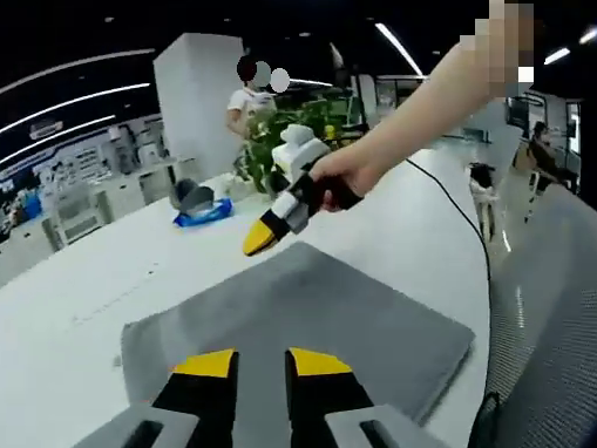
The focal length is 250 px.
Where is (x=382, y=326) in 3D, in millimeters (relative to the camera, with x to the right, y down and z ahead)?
(109, 126, 280)

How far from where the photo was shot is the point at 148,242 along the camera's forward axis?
59.3 centimetres

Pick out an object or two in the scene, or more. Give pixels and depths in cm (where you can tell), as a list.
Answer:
- grey towel (374,314): 30.1 cm
- thin black cable (454,204)
- large white bench (59,314)

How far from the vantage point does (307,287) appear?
1.211 ft

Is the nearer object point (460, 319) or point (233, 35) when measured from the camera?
point (460, 319)

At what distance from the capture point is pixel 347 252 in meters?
0.45

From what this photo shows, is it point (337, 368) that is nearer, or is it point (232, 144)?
point (337, 368)

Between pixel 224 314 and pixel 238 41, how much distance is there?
13.917 ft

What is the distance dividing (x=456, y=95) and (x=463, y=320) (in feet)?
0.94

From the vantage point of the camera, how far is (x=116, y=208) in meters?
2.16

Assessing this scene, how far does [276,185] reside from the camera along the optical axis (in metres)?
0.74

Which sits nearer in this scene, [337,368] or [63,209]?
[337,368]

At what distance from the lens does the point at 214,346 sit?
0.27 meters

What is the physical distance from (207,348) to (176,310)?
4.17 inches

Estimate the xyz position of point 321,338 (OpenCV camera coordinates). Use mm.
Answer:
(31, 137, 276)

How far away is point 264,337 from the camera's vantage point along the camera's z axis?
284mm

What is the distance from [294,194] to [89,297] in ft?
1.54

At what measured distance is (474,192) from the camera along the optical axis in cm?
86.4
